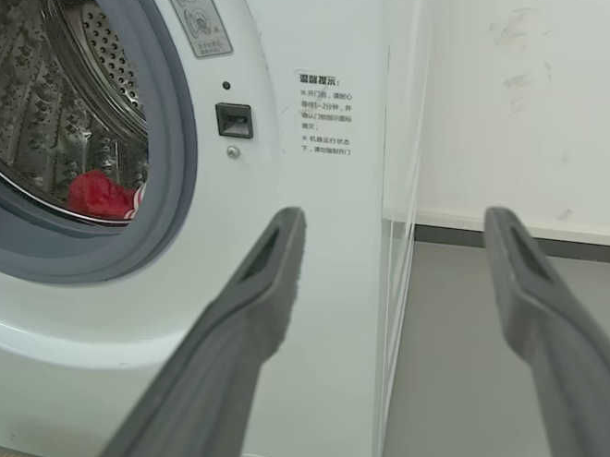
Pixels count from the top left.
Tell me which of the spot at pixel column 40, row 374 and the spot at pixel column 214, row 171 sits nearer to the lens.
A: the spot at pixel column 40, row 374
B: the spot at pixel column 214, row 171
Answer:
B
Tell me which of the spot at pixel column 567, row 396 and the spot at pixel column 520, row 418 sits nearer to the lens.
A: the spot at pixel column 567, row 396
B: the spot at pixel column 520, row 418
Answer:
A
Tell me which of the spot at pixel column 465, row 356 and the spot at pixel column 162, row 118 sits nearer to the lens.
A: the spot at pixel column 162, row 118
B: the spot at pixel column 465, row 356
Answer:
A
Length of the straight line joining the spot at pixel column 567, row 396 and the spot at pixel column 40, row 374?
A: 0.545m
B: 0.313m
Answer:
A
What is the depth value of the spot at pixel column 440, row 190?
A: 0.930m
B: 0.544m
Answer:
A
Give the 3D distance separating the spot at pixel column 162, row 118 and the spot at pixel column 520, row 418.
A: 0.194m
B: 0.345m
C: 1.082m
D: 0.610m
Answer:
D
